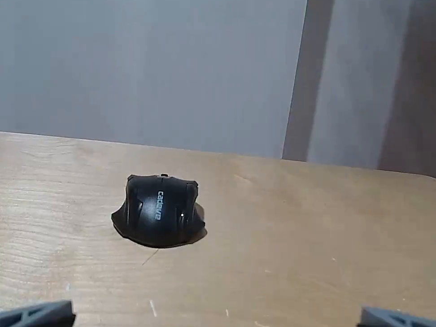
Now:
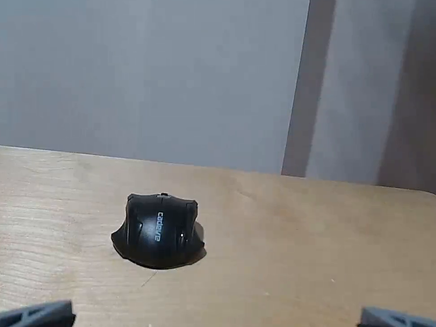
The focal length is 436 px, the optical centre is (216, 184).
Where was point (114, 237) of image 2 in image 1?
[114, 217]
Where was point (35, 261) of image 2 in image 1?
[35, 241]
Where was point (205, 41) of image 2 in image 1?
[204, 29]
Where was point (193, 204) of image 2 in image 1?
[193, 185]
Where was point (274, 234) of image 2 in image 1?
[274, 215]
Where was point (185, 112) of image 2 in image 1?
[185, 100]
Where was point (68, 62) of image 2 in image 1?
[67, 51]
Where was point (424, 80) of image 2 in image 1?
[424, 67]
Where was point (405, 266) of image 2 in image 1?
[406, 246]
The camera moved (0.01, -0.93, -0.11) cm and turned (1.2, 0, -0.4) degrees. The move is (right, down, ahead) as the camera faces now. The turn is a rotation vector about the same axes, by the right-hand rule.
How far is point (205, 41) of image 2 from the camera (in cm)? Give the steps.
Match in image 1: (204, 29)
Lens distortion: small
With the camera's turn undone = (204, 29) rotated by (-1.2, 0, 0.4) degrees = (205, 39)
Parallax in y = 39 - 41 = -2 px, too small to triangulate
Depth by eye: about 138.6 cm
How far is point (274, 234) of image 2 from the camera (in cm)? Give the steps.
Match in image 1: (274, 215)
Lens distortion: small
With the camera's turn undone = (274, 215) rotated by (-1.2, 0, 0.4) degrees = (274, 225)
Parallax in y = 225 - 234 = -9 px, too small to triangulate
Depth by eye: about 41.6 cm
